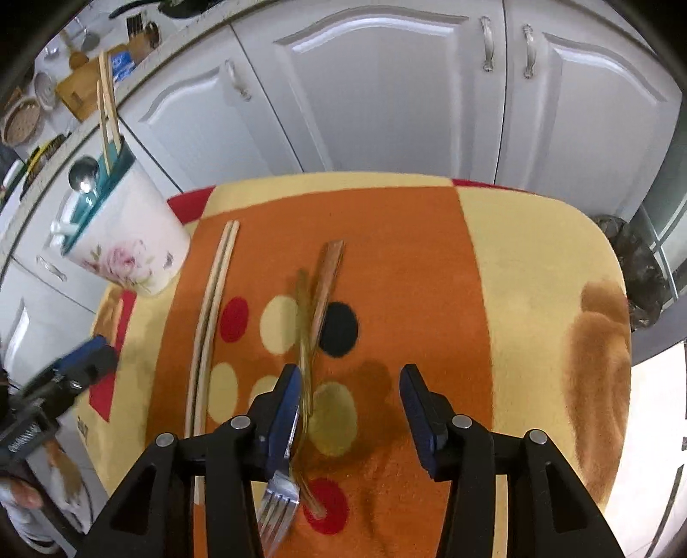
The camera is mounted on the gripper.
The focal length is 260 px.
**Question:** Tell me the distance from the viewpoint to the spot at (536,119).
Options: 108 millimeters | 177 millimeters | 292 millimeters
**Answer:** 292 millimeters

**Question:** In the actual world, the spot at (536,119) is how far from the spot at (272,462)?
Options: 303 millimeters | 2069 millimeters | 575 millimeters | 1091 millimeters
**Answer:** 575 millimeters

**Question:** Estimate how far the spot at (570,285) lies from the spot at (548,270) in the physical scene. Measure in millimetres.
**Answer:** 20 millimeters.

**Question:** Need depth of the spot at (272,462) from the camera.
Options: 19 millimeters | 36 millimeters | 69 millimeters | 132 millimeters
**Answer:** 69 millimeters

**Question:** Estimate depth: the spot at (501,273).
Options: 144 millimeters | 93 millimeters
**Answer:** 144 millimeters

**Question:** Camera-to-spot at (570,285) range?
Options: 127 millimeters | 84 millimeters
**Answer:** 127 millimeters

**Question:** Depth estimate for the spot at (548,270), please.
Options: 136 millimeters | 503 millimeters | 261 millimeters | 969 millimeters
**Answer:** 136 millimeters

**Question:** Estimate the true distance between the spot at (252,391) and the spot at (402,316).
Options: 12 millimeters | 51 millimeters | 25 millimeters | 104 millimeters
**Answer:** 104 millimeters

